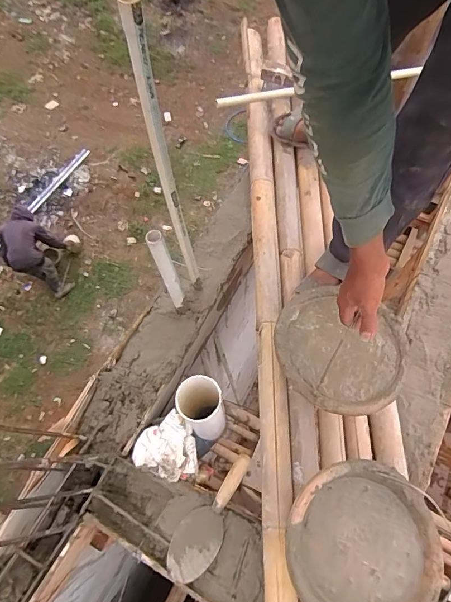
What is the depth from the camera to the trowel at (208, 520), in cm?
79.6
